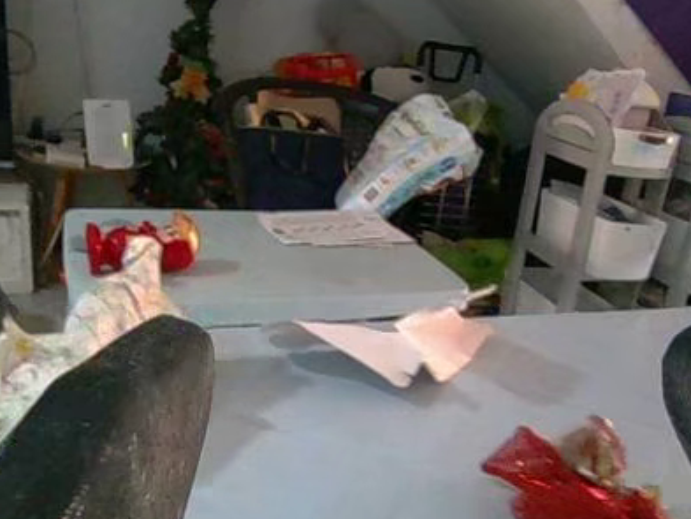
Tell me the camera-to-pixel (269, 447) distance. 33.5 centimetres
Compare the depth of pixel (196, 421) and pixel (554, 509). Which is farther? pixel (554, 509)
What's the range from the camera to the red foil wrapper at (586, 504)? 27.2 centimetres
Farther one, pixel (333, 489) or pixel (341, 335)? pixel (341, 335)
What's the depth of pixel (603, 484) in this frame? 28.6 centimetres
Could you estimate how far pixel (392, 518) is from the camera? 29.8 centimetres
